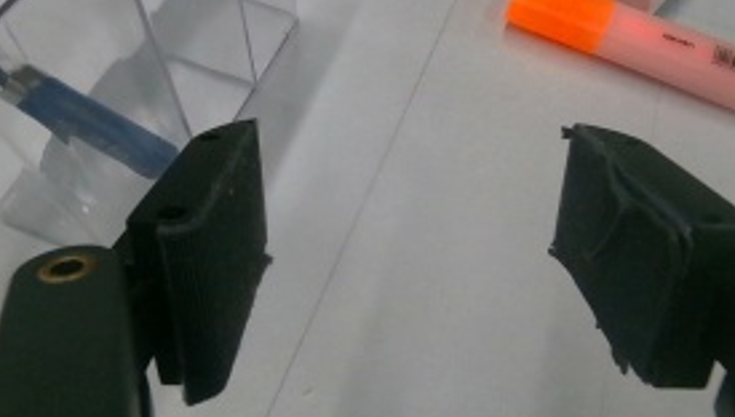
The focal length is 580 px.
> Out of the pen at pixel <9, 84> and the spot at pixel <402, 343>, which is closer in?
the pen at pixel <9, 84>
> Which is closest to the camera between the spot at pixel <439, 188> and the spot at pixel <22, 391>?
the spot at pixel <22, 391>
> The spot at pixel <495, 49> or the spot at pixel <589, 137>, which one's closer?
the spot at pixel <589, 137>
> Any idea how far the spot at pixel <380, 410> is from the pen at pixel <9, 84>?
roughly 124 mm
> Tell which is farther away: the spot at pixel <100, 86> or the spot at pixel <380, 410>.
the spot at pixel <380, 410>
